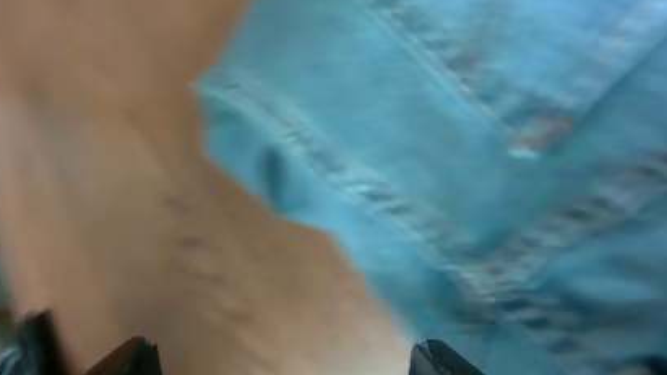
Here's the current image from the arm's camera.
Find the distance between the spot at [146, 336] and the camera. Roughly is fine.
It's about 37 centimeters away.
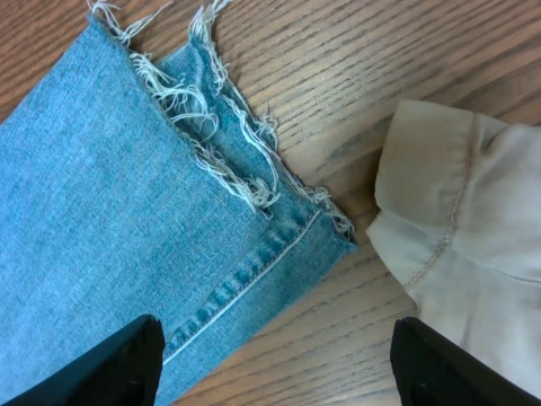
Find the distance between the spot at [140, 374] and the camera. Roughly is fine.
It's about 8 centimeters away.
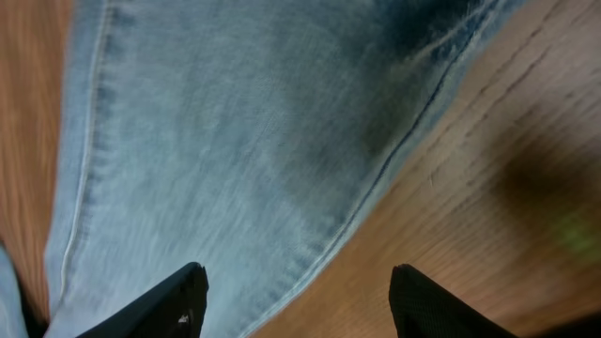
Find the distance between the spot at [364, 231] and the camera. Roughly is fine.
It's about 15 centimeters away.
